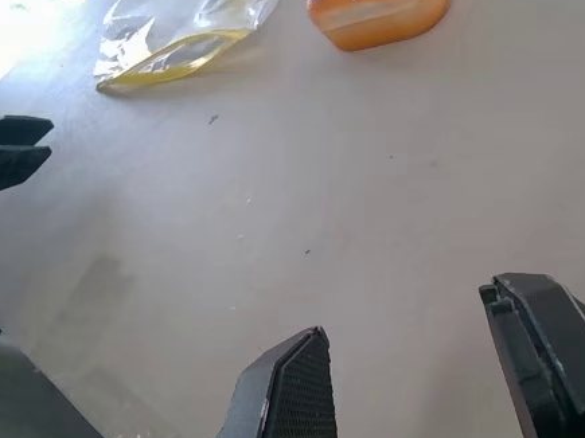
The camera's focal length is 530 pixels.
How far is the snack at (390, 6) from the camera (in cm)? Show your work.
True span ≈ 7.5 cm
Edges: (307, 6), (449, 6)
Span in the image = 449 − 307 = 142 px
Depth = focal length × true span ÷ span in the image = 530 × 7.5 ÷ 142 = 28.0 cm
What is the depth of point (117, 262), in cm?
30.3
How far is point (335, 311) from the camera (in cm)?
20.0
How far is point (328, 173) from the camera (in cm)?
24.9
